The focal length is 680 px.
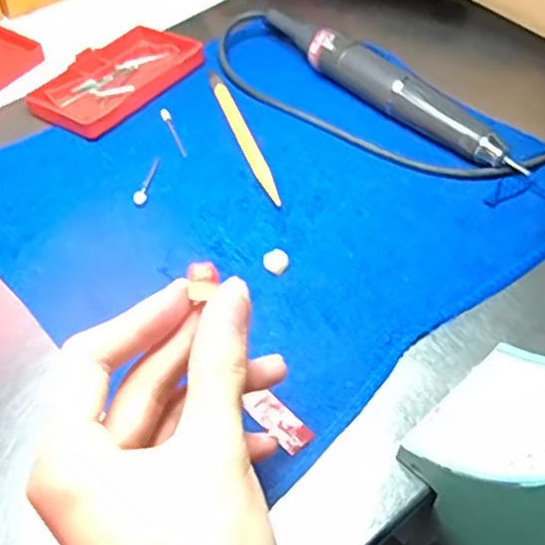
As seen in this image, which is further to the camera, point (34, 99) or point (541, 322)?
point (34, 99)

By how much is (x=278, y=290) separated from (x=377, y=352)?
0.06 metres

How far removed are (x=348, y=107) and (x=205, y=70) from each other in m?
0.10

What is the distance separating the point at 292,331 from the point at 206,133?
0.516ft

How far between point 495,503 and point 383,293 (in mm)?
125

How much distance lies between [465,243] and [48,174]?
24.5 cm

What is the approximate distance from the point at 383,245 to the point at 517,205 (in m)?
0.08

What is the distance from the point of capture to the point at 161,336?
0.24m

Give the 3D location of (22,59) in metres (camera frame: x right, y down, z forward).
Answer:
(-0.180, -0.153, 0.497)

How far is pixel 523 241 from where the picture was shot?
36.6cm

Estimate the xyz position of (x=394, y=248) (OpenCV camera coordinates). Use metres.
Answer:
(0.065, -0.013, 0.366)

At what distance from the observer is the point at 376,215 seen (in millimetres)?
382

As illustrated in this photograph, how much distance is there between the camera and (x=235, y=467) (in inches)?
8.23

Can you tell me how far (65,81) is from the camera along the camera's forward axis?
0.47 meters

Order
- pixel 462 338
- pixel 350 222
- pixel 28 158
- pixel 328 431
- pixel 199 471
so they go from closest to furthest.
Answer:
1. pixel 199 471
2. pixel 328 431
3. pixel 462 338
4. pixel 350 222
5. pixel 28 158

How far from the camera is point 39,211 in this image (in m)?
0.38

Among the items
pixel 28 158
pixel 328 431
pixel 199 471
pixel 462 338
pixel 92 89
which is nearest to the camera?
pixel 199 471

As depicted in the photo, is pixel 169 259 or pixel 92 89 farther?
pixel 92 89

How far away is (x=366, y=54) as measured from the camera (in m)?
0.44

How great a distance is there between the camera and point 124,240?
37.0cm

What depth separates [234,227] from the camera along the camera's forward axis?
14.76 inches

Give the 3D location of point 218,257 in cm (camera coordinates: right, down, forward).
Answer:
(-2.8, -0.8, 36.1)

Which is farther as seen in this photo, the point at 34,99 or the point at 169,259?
the point at 34,99
